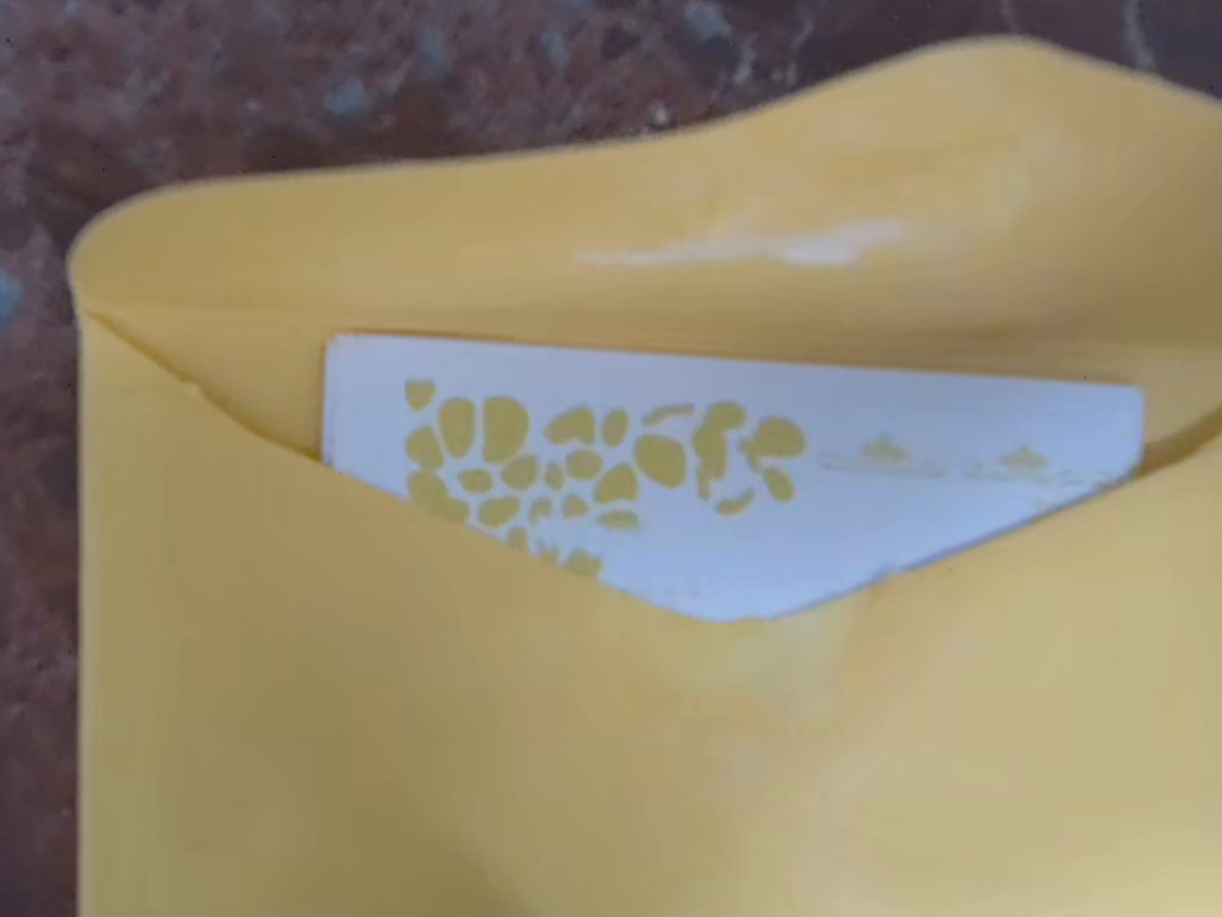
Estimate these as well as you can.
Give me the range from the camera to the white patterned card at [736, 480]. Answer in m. Approximately 0.099 meters.
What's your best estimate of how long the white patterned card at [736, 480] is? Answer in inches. I'd guess 2.5 inches.
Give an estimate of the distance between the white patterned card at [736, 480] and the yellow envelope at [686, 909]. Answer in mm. About 35 millimeters, straight-line.
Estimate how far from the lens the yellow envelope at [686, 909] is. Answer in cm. Maybe 10.1 centimeters.
